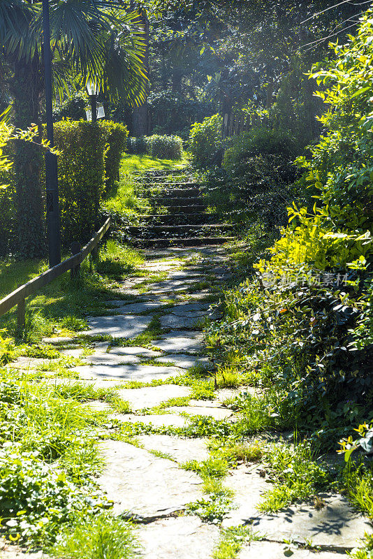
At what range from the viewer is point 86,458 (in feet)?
9.56

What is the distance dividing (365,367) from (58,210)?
6742 mm

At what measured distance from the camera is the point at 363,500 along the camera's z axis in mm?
2391

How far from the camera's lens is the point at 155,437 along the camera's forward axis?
10.9 feet

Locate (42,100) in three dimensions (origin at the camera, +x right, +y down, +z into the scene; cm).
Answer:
(-300, -373, 1090)

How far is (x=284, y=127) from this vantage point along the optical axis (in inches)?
470

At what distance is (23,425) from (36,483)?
67 cm

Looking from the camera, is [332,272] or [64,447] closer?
[64,447]

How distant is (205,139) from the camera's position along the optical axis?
1694cm

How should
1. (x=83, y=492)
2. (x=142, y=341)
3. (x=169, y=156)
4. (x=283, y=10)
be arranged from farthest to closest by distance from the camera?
(x=169, y=156) → (x=283, y=10) → (x=142, y=341) → (x=83, y=492)

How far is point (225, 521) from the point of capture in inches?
94.3

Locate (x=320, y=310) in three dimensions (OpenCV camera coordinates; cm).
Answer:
(92, 21, 360)

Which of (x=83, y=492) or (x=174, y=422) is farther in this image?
(x=174, y=422)

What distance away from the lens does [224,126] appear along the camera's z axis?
1742 centimetres

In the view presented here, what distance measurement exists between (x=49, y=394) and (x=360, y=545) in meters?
2.22

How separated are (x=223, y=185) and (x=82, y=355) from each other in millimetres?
9777

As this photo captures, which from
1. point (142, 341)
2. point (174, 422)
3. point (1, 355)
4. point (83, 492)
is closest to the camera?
point (83, 492)

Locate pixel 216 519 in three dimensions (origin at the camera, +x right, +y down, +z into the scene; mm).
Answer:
(137, 1106, 2412)

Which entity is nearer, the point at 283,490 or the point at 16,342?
the point at 283,490

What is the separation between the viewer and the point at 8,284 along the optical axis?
28.3 feet

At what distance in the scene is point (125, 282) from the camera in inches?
352

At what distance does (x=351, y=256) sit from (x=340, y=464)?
1.43 meters

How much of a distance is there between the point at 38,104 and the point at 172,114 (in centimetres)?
2637
